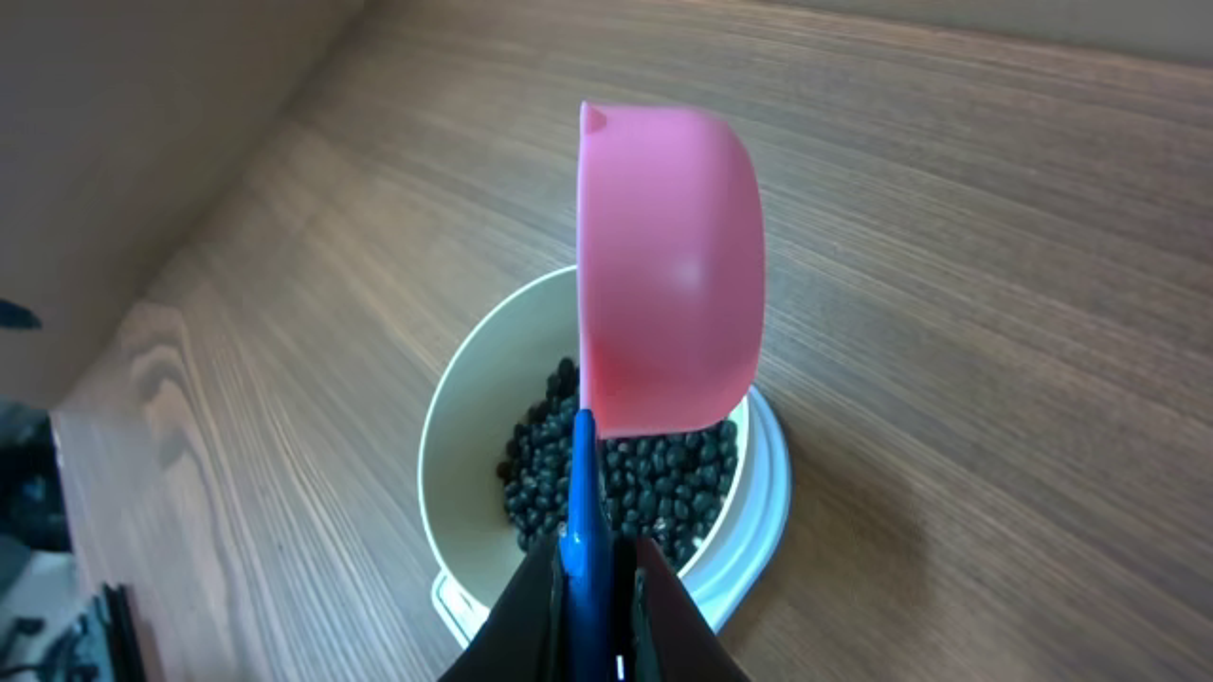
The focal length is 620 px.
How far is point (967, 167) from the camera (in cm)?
33.6
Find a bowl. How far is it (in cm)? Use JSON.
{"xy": [512, 351], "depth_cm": 33.8}
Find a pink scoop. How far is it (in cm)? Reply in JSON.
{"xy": [671, 287], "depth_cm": 10.5}
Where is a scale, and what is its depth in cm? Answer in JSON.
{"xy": [723, 576], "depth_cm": 28.5}
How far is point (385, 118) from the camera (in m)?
0.674
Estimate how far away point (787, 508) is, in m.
0.300
